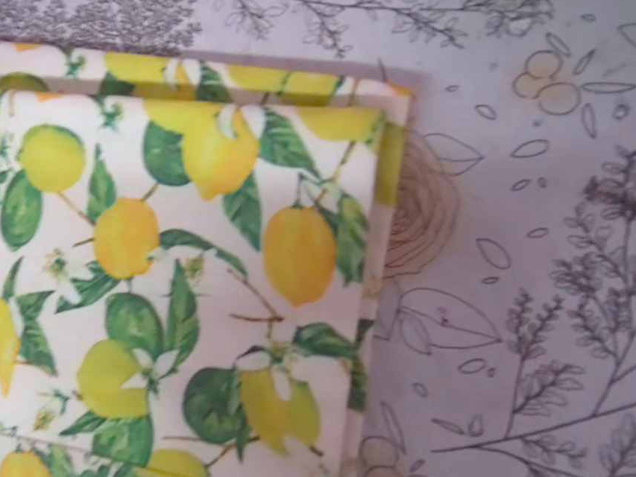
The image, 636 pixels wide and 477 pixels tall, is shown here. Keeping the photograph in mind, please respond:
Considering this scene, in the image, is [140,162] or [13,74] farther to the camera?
[13,74]

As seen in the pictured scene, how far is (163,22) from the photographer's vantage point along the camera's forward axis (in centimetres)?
17.5

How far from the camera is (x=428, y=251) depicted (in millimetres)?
151

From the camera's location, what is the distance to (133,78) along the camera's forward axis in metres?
0.164

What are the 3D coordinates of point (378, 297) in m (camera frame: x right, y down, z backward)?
(0.015, 0.016, -0.149)

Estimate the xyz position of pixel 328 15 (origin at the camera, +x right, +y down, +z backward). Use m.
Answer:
(0.001, -0.065, -0.168)

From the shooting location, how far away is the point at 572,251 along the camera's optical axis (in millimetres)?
148

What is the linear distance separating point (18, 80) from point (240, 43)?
0.084 m

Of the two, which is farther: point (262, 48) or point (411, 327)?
point (262, 48)

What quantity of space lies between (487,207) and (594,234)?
25 millimetres

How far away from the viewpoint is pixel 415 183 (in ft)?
0.509

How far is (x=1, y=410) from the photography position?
0.471ft

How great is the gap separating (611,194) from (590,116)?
20 millimetres

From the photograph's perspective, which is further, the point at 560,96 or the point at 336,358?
the point at 560,96

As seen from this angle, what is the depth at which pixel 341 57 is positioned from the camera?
16.5 cm

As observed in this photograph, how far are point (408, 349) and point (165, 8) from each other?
134 mm

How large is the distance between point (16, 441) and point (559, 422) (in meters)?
0.156

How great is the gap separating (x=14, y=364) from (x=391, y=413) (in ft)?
0.390

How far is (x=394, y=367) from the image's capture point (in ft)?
0.479

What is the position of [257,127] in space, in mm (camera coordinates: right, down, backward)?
(-18, -28, -140)

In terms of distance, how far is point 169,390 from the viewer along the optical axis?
0.458ft
